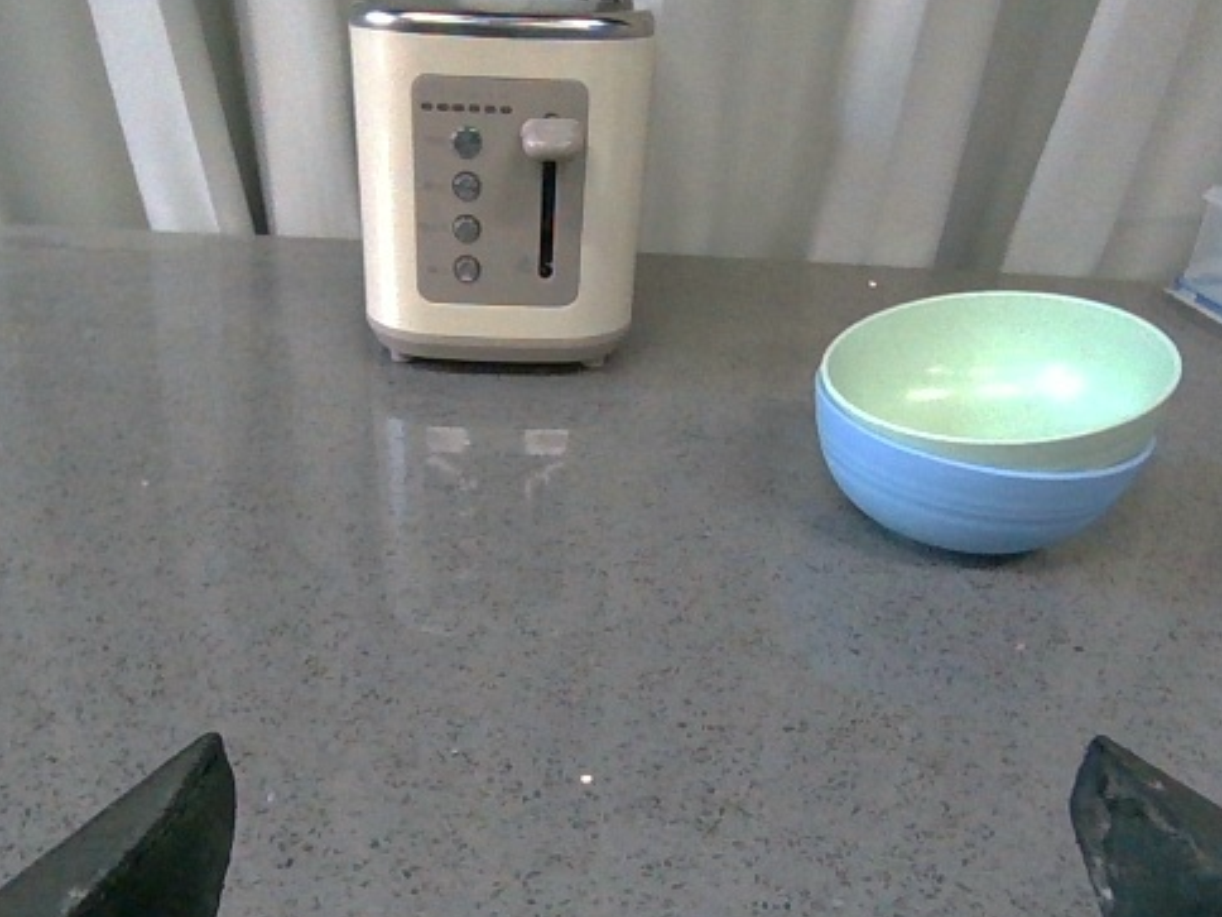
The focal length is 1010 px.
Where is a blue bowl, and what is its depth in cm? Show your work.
Pixel: (958, 506)
Edge pixels: (820, 452), (1111, 506)
Size in pixels = √((1111 − 820)² + (506 − 452)²) = 296 px
Real size ≈ 11.2 cm
Distance from the camera = focal length × real size ÷ size in pixels = 1010 × 11.2 ÷ 296 = 38.2 cm
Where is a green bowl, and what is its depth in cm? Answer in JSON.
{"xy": [1001, 380], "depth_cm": 46.4}
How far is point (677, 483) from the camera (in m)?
0.47
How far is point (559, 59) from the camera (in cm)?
46.6
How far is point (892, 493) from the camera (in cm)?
39.5
